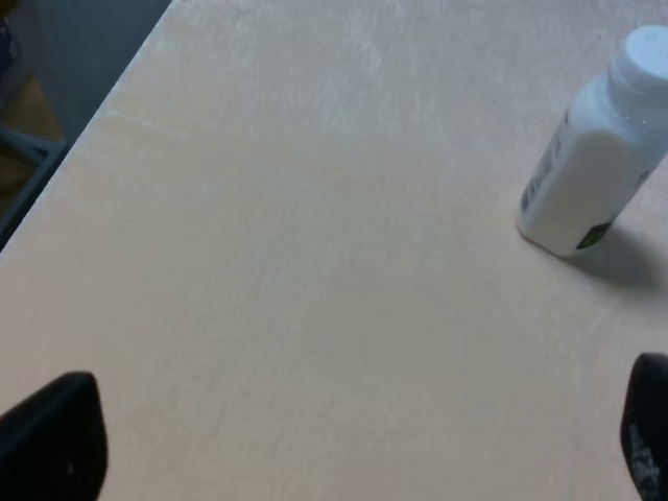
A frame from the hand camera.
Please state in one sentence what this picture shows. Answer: The picture shows a white bottle with a white cap on a pale tabletop, with dark gripper fingertips visible at the lower left and right edges.
does the camera sit more than 23 centimetres from point x=296, y=409
Reply YES or NO. Answer: YES.
What's the distance from my viewpoint to the bottle at x=590, y=172? Use a full sentence. Answer: Along the camera's viewing axis, the bottle at x=590, y=172 is 35.1 centimetres out.
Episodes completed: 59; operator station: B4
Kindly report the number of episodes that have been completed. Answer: The number of episodes completed is 59.
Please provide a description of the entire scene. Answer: A pale, lightly textured tabletop fills most of the view, and a white capped bottle stands on it toward the upper right, casting a soft shadow. Two dark gripper fingertips enter from the lower left and lower right edges. Beyond the edge of the table, at the upper left, there is a darker background area with grey and brown surfaces.
